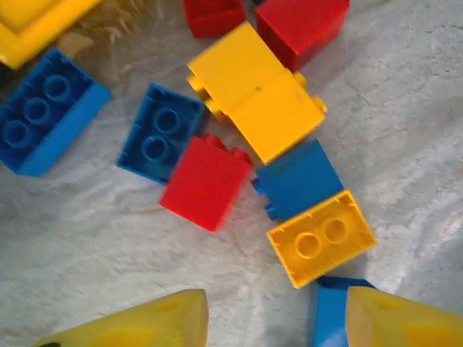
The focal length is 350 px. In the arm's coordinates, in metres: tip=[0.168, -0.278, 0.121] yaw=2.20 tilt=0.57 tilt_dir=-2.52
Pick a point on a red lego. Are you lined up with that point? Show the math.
Red lego: pixel (209, 176)
Where the gripper would land: (273, 261)
Gap right in the image ≈ -0.031 m
Gap up in the image ≈ 0.045 m
Image right, in the arm's axes = (cos(yaw), sin(yaw)) = (cos(2.20), sin(2.20)) = (-0.589, 0.808)
Image up, in the arm's axes = (-sin(yaw), cos(yaw)) = (-0.808, -0.589)
Move = gap right × image right + gap up × image up = -0.031 × (-0.589, 0.808) + 0.045 × (-0.808, -0.589) = (-0.018, -0.052) m
Target = tip + move = (0.168, -0.278) + (-0.018, -0.052) = (0.150, -0.330) m
Distance to move = √((-0.018)² + (-0.052)²) = 0.055 m
Lined up (within 0.02 m)? 0.055 ≥ 0.02, so no
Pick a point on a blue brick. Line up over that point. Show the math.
Blue brick: pixel (55, 102)
Where the gripper would land: (273, 261)
Gap right in the image ≈ -0.117 m
Gap up in the image ≈ 0.086 m
Image right, in the arm's axes = (cos(yaw), sin(yaw)) = (cos(2.20), sin(2.20)) = (-0.589, 0.808)
Image up, in the arm's axes = (-sin(yaw), cos(yaw)) = (-0.808, -0.589)
Move = gap right × image right + gap up × image up = -0.117 × (-0.589, 0.808) + 0.086 × (-0.808, -0.589) = (-0.001, -0.145) m
Target = tip + move = (0.168, -0.278) + (-0.001, -0.145) = (0.167, -0.423) m
Distance to move = √((-0.001)² + (-0.145)²) = 0.145 m
Lined up before moving (within 0.02 m)? 0.145 ≥ 0.02, so no
